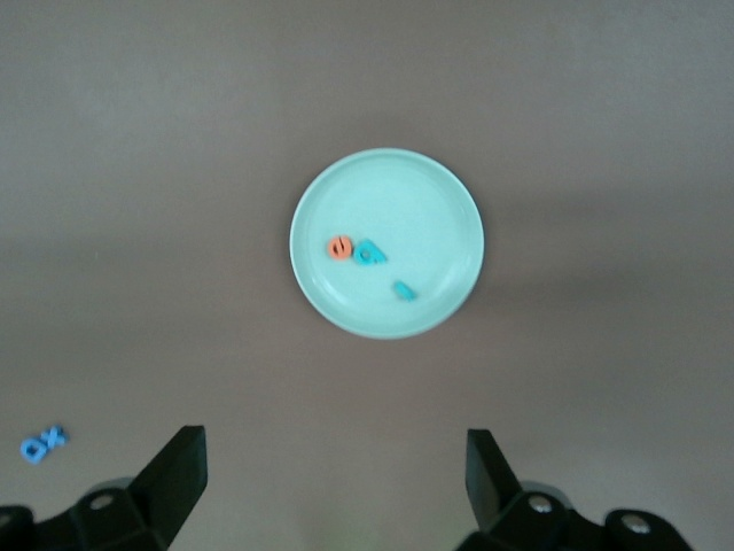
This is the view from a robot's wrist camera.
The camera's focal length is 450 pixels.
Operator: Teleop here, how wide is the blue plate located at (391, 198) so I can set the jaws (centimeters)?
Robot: 19.7 cm.
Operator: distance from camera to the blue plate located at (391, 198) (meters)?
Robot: 0.460 m.
